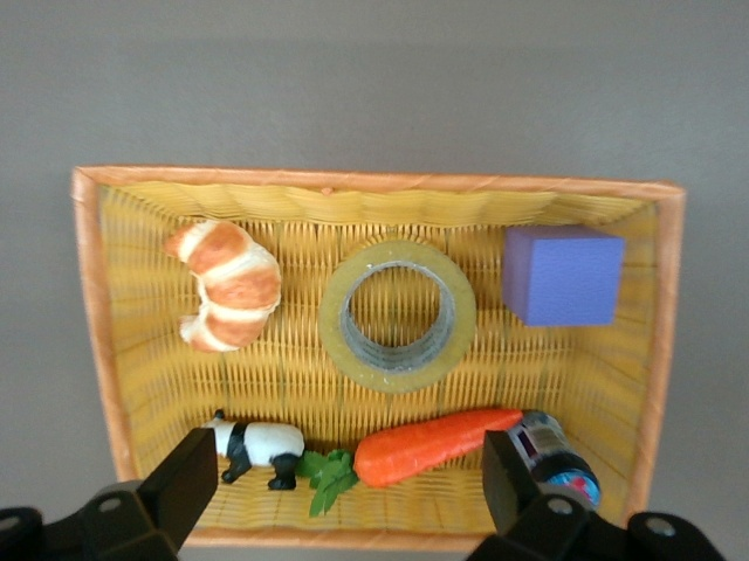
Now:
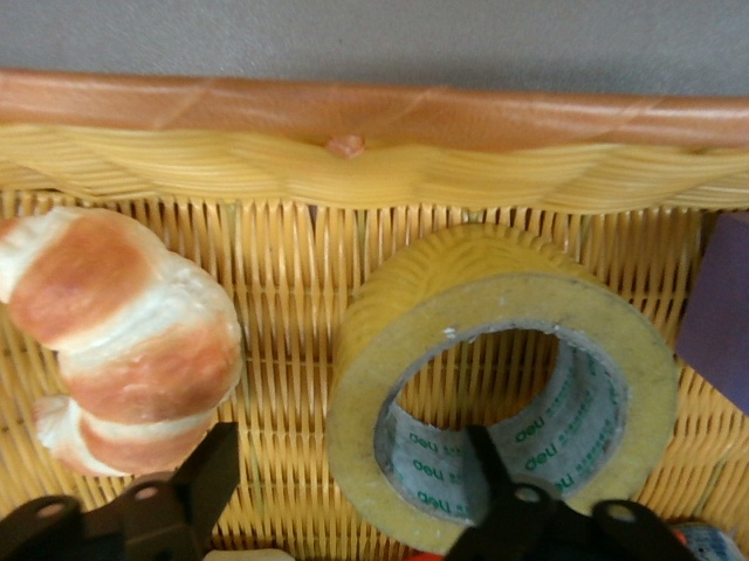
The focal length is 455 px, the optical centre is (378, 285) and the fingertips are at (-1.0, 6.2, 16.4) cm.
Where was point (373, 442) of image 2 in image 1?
[340, 322]
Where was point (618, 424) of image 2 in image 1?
[451, 316]
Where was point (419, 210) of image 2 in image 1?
[366, 227]
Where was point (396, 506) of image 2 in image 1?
[351, 359]
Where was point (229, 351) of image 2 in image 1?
[277, 282]
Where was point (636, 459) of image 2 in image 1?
[462, 334]
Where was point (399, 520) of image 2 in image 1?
[353, 367]
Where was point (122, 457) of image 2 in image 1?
[226, 330]
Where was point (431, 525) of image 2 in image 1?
[368, 371]
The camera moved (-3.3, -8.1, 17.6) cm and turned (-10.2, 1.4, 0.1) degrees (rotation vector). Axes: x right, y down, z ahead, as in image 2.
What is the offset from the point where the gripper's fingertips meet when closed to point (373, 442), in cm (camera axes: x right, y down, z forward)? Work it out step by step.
In image 1: (340, 322)
Lens distortion: small
With the camera's turn undone = (340, 322) rotated by (10.2, -1.4, -0.1) degrees = (329, 241)
Shift in y = 241 - 442 = -201 px
Pixels from centre = 241 - 285 = -44 px
Depth = (focal length · move down - pixels from centre · move ahead) / shift = (455 · (-8.1) - (-44) · 17.6) / (-201) = (-3685.5 - (-774.4)) / (-201) = -2911.1 / (-201) = 14.5 cm
Right of the camera = (x - centre x) · depth / focal length = (373 - 378) · 14.5 / 455 = -0.2 cm
Down from the camera = (y - centre y) · depth / focal length = (442 - 285) · 14.5 / 455 = 5.0 cm
From the fingertips = (right, down, depth) - fingertips = (-0.2, 5.0, 14.5) - (-1.0, 6.2, 16.4) = (0.8, -1.2, -1.9) cm
Between the fingers? maybe
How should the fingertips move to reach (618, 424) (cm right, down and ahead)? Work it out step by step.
In image 1: (451, 316)
Lens distortion: small
With the camera's turn undone = (451, 316) rotated by (10.2, -1.4, -0.1) degrees = (440, 235)
Shift in y = 235 - 424 = -189 px
Pixels from centre = 235 - 285 = -50 px
Depth = (focal length · move down - pixels from centre · move ahead) / shift = (455 · (-8.1) - (-50) · 17.6) / (-189) = (-3685.5 - (-880)) / (-189) = -2805.5 / (-189) = 14.8 cm
Right of the camera = (x - centre x) · depth / focal length = (618 - 378) · 14.8 / 455 = 7.8 cm
Down from the camera = (y - centre y) · depth / focal length = (424 - 285) · 14.8 / 455 = 4.5 cm
From the fingertips = (right, down, depth) - fingertips = (7.8, 4.5, 14.8) - (-1.0, 6.2, 16.4) = (8.8, -1.7, -1.6) cm
Between the fingers? no
